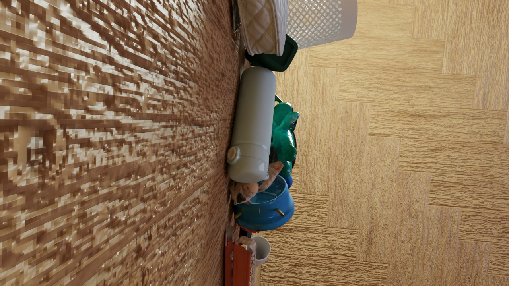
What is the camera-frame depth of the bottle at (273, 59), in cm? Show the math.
Edge pixels: (250, 64), (298, 47)
True span across the line of sight ~ 9.4 cm
Span in the image = sqrt((298 - 250)**2 + (64 - 47)**2) = 51 px
Focal length ~ 360 px
Depth = focal length * true span / span in the image = 360 * 9.4 / 51 = 66.4 cm
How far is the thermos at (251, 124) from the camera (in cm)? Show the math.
Edge pixels: (256, 66), (246, 183)
True span across the line of sight ~ 19.7 cm
Span in the image = sqrt((256 - 246)**2 + (183 - 66)**2) = 117 px
Depth = focal length * true span / span in the image = 360 * 19.7 / 117 = 60.6 cm
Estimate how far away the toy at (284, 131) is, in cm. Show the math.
Edge pixels: (286, 102), (282, 176)
True span across the line of sight ~ 14.7 cm
Span in the image = sqrt((286 - 282)**2 + (176 - 102)**2) = 74 px
Depth = focal length * true span / span in the image = 360 * 14.7 / 74 = 71.5 cm
